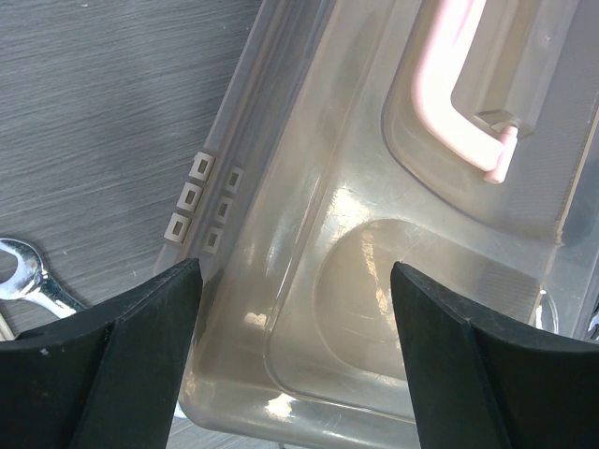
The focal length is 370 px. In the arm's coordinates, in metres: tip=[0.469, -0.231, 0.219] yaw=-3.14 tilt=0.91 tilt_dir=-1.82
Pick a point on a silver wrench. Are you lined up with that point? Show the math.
Silver wrench: at (32, 284)
Spot straight below the gripper: (230, 241)
Offset right in the image ≈ -0.156 m
Offset up in the image ≈ -0.033 m
Image right, in the arm's axes = (cos(yaw), sin(yaw)) = (cos(-3.14), sin(-3.14)) = (-1.000, -0.002)
Image up, in the arm's axes = (-sin(yaw), cos(yaw)) = (0.002, -1.000)
Move = offset right × image right + offset up × image up = -0.156 × (-1.000, -0.002) + (-0.033) × (0.002, -1.000) = (0.156, 0.033) m
Target = tip + move = (0.469, -0.231) + (0.156, 0.033) = (0.625, -0.198) m
Length of the move = √(0.156² + 0.033²) = 0.159 m
Lined up (within 0.02 m)? 0.159 ≥ 0.02, so no
